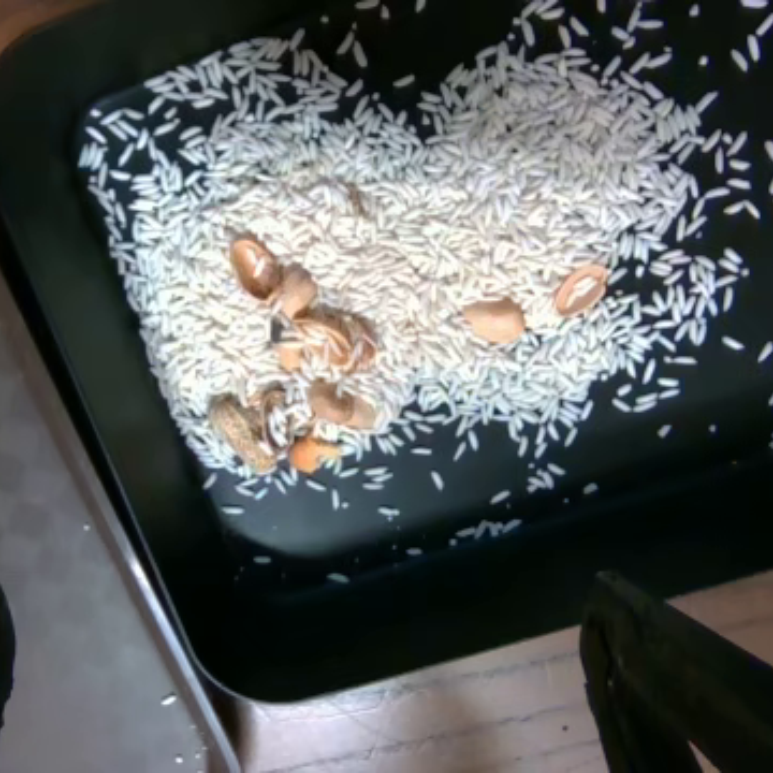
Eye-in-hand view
the black tray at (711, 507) offset left or right of the gripper (centimetres; positive means left) = -12.9
fingertips to the black tray along approach axis (centimetres) = 10.4
